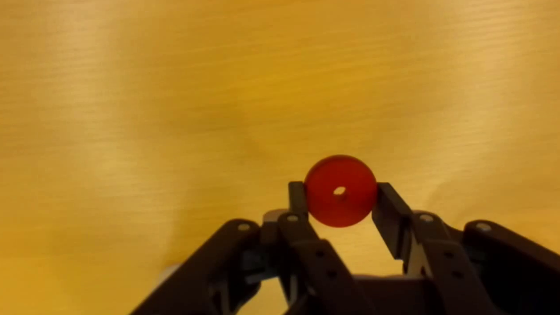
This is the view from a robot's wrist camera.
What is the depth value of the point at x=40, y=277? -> 33.4 cm.
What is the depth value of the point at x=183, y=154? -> 28.0 cm.
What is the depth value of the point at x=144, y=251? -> 32.1 cm.
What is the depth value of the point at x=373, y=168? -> 28.9 cm.
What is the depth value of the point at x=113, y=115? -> 26.5 cm.
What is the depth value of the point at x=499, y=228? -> 11.8 cm.
